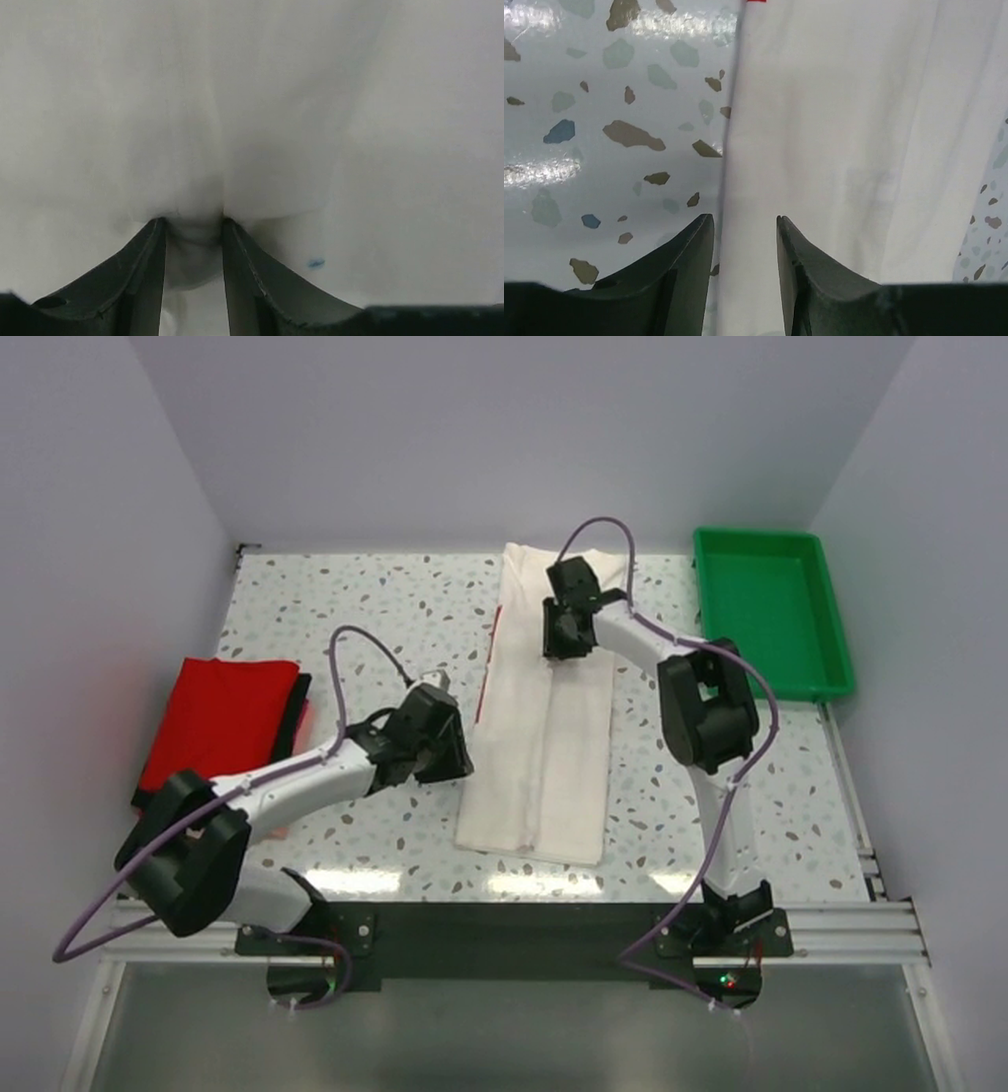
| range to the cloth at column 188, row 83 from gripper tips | 53 mm |
